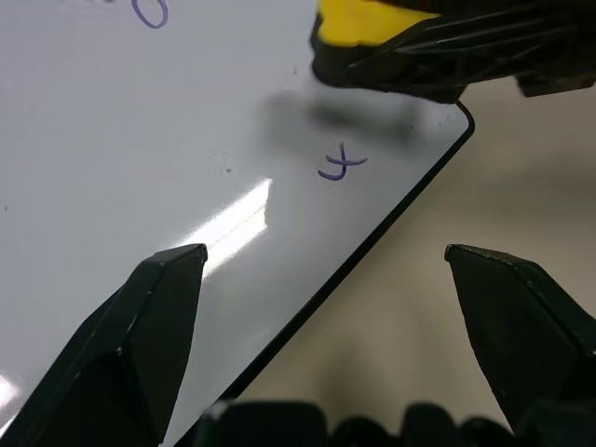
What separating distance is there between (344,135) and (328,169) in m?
0.02

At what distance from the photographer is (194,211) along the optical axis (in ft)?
0.46

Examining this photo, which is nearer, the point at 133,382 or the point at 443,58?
the point at 133,382

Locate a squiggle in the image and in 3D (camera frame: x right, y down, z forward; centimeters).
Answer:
[340, 166], at (1.9, -2.6, 16.4)

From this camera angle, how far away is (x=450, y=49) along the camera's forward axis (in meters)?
0.11

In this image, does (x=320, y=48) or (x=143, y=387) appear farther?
(x=320, y=48)

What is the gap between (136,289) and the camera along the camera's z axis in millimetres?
70

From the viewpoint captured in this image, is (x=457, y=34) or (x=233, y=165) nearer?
(x=457, y=34)

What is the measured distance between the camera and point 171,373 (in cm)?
7.6

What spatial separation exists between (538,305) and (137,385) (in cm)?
7.4

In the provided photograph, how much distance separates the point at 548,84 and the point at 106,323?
0.15 m

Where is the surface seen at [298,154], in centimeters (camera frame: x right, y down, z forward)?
(0.0, -3.1, 16.2)

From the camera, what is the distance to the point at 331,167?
0.534 ft

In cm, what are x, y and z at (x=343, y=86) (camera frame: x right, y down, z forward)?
(1.7, -5.2, 13.6)

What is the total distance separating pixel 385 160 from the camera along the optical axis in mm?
169

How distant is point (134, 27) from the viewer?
166 mm

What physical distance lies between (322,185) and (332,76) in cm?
4.5

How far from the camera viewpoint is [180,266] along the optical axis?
83mm
